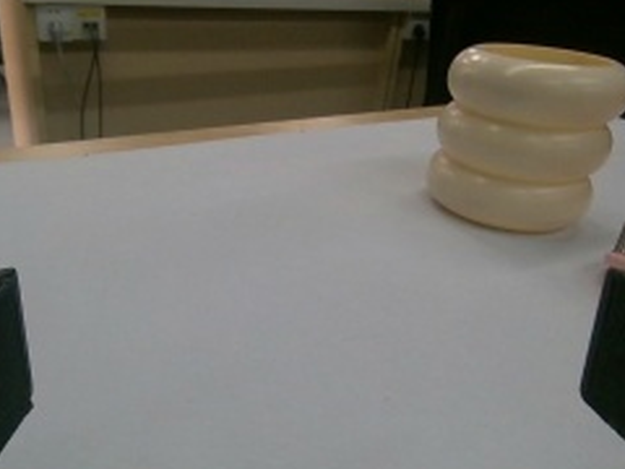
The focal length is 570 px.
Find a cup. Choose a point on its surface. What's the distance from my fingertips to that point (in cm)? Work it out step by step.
Where the fingertips would meet: at (295, 289), depth ≈ 11.2 cm
Cup: at (535, 134), depth ≈ 31.8 cm
Forward = object depth − fingertip depth = 31.8 − 11.2 = 20.6 cm
Right of the fingertips ≈ 15.4 cm
Down from the fingertips ≈ -8.4 cm
Straight-line distance = √(forward² + right² + down²) = √(20.6² + 15.4² + (-8.4)²) = 27.1 cm
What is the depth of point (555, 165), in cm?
32.1
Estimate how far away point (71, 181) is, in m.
0.386
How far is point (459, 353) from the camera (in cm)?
24.1
